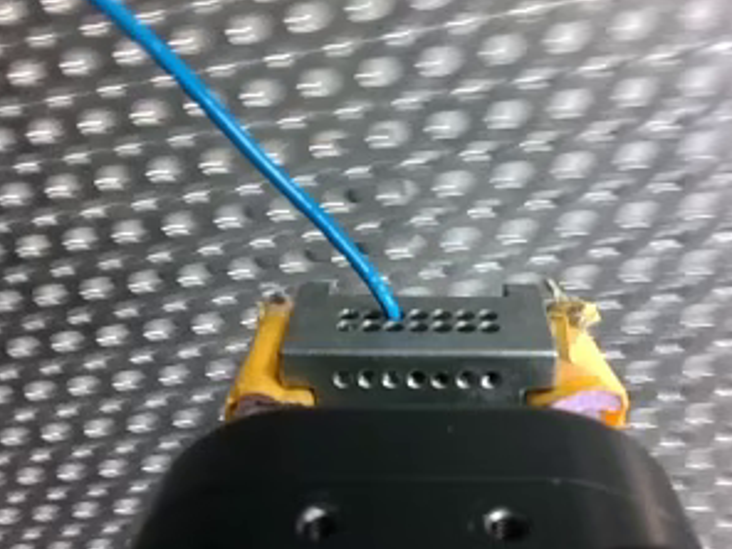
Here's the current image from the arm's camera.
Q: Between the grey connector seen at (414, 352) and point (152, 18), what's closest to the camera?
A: the grey connector seen at (414, 352)
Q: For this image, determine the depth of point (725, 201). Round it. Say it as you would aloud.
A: twenty-seven centimetres
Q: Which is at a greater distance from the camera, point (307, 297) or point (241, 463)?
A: point (307, 297)
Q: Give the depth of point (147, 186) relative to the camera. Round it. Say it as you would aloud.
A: thirty-one centimetres
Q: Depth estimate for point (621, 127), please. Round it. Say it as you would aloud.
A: twenty-seven centimetres
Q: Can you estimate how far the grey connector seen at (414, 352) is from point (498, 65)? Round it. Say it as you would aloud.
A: eighteen centimetres
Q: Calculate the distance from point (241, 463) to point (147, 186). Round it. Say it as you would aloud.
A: twenty-four centimetres
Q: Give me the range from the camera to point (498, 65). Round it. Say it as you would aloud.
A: twenty-seven centimetres
